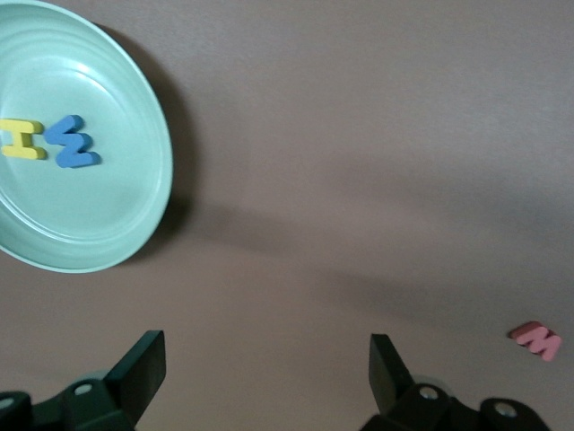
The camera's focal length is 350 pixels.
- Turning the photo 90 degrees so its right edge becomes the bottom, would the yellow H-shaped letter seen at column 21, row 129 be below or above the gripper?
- above
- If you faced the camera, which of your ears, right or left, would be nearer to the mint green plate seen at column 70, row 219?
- right
